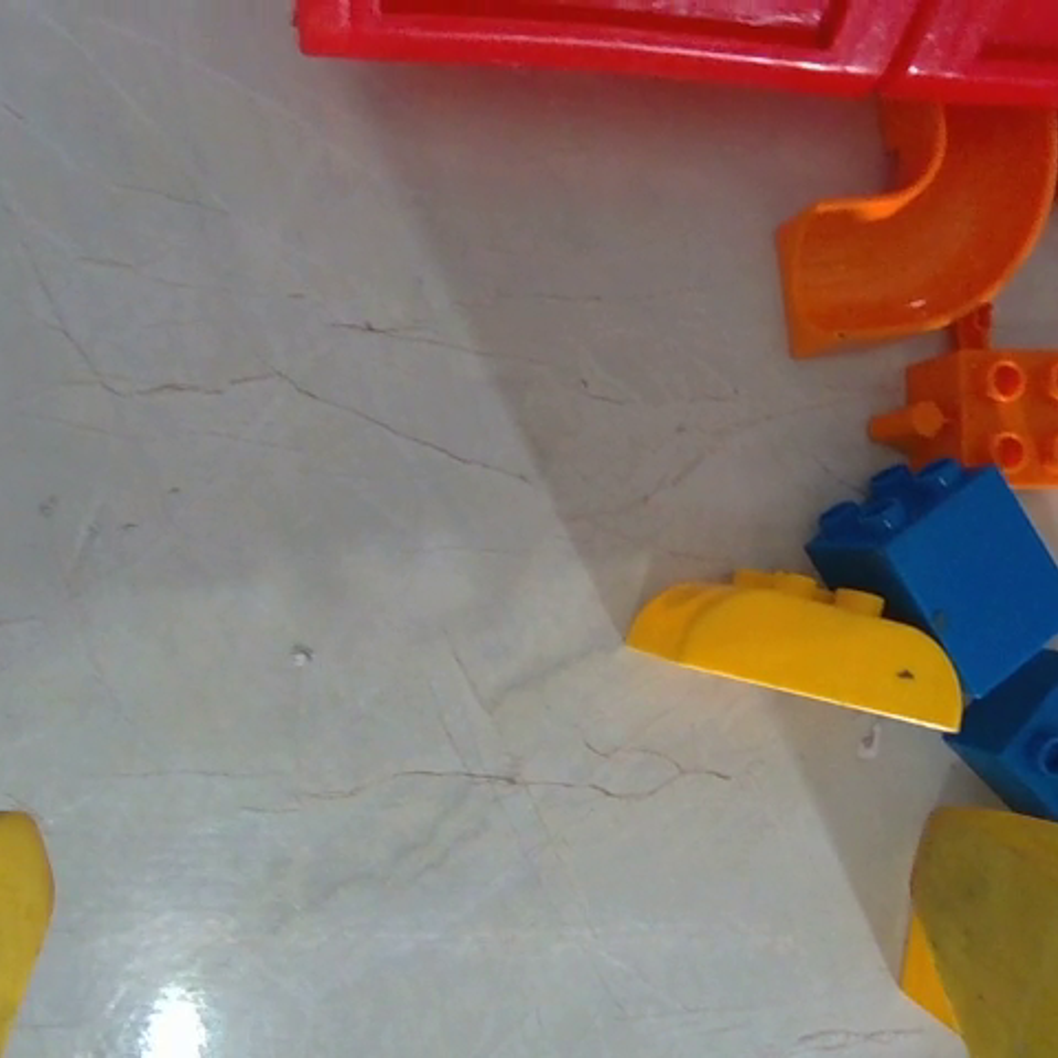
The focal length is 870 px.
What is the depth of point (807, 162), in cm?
20.8
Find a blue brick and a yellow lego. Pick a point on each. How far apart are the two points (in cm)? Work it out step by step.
Blue brick: at (942, 541), depth ≈ 17.7 cm
Yellow lego: at (765, 629), depth ≈ 17.0 cm
Gap in the image plane ≈ 4.3 cm
Depth gap = 17.7 − 17.0 = 0.7 cm
Straight-line distance = √(gap in the image plane² + depth gap²) = √(4.3² + 0.7²) = 4.4 cm
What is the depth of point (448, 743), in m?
0.191
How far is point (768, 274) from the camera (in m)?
0.205
